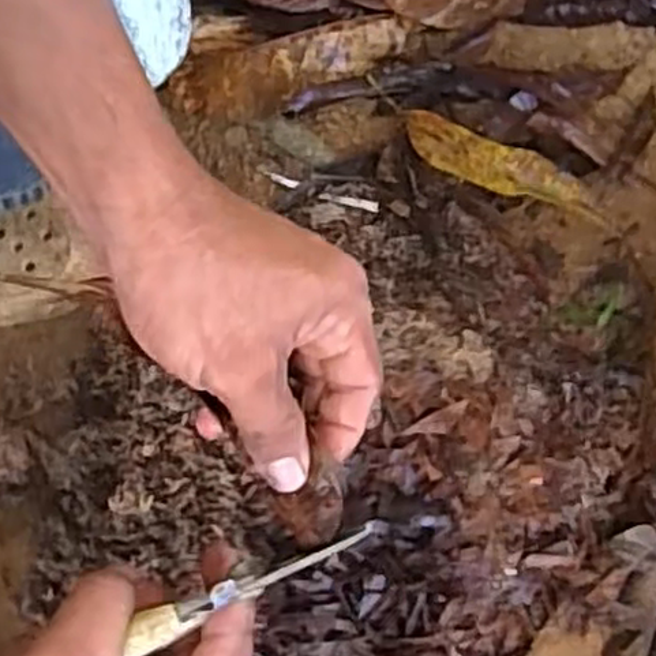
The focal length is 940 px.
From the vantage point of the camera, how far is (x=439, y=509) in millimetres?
527

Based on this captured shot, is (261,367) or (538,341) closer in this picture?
(261,367)

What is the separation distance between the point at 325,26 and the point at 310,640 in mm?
413

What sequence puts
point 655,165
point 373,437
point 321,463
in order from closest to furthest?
point 321,463 < point 373,437 < point 655,165

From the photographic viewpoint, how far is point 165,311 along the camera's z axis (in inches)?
12.17

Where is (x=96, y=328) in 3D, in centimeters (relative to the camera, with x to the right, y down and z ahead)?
(-15.1, -0.2, 63.3)

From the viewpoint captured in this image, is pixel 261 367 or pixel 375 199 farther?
pixel 375 199

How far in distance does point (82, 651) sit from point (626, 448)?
0.380 m

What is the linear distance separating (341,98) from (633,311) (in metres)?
0.255

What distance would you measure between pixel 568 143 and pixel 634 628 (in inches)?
12.81

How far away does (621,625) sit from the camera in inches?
21.28

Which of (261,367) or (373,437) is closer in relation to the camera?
(261,367)

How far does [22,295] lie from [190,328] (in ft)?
1.073

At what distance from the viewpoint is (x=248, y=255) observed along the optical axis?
0.312 metres

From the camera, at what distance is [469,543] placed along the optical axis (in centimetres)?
52.2

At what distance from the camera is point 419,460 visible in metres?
0.535

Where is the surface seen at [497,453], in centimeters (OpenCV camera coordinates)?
(9.7, 7.1, 53.8)

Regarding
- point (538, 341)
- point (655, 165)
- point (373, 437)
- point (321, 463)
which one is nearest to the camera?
point (321, 463)

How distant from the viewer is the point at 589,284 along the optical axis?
0.647 meters

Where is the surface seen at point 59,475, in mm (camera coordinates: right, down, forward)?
(-160, 87, 589)

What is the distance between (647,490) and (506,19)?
36.9cm

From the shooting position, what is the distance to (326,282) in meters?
0.326

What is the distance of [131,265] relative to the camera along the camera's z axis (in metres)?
0.309
